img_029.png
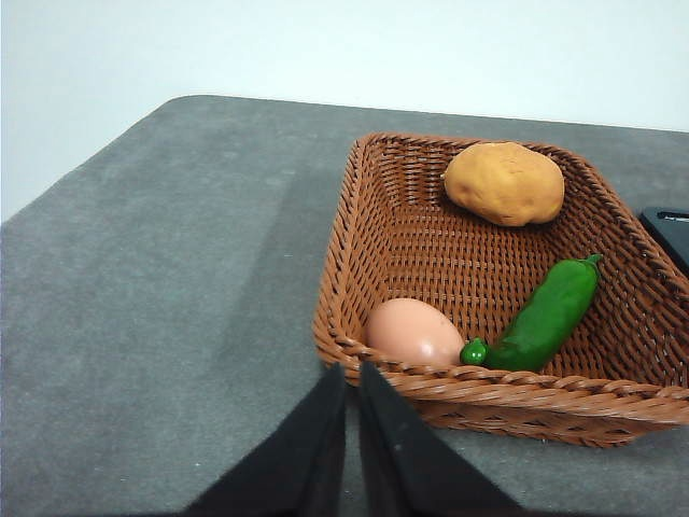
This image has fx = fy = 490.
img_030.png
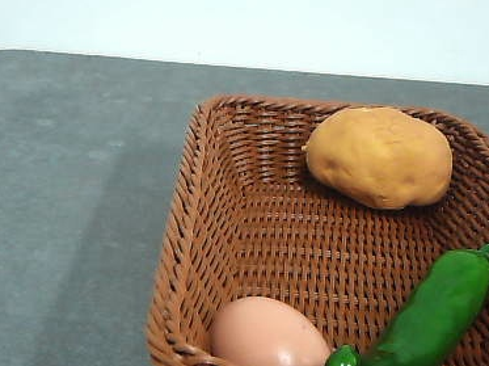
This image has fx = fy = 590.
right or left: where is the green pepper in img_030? right
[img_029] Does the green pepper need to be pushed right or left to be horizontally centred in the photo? left
